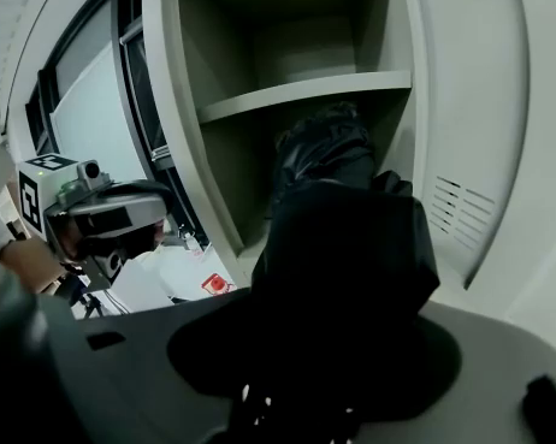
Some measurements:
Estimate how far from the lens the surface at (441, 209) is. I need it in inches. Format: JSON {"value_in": 5.7}
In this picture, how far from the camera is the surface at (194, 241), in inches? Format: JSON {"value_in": 46.9}
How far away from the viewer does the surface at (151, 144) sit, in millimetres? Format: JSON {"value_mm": 1006}
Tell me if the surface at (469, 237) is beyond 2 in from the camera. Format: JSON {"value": true}
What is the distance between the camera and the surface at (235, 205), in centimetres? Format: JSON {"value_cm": 32.2}
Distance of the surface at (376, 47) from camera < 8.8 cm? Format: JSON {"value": false}
